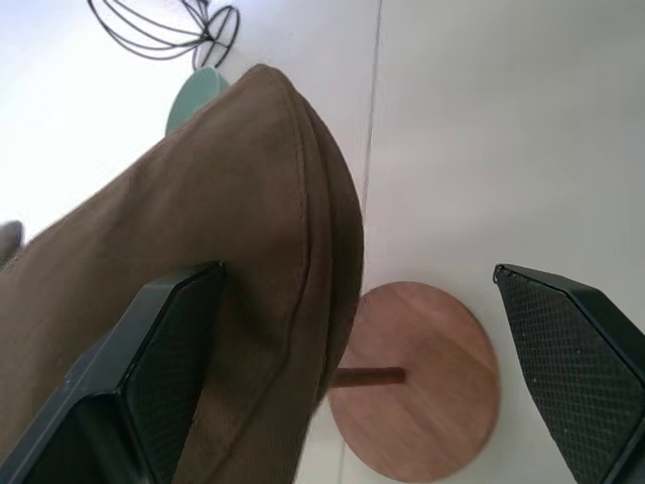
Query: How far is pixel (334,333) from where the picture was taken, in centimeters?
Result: The depth is 10 cm.
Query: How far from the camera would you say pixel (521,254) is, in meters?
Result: Roughly 0.26 m.
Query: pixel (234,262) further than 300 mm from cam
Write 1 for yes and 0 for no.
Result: 0
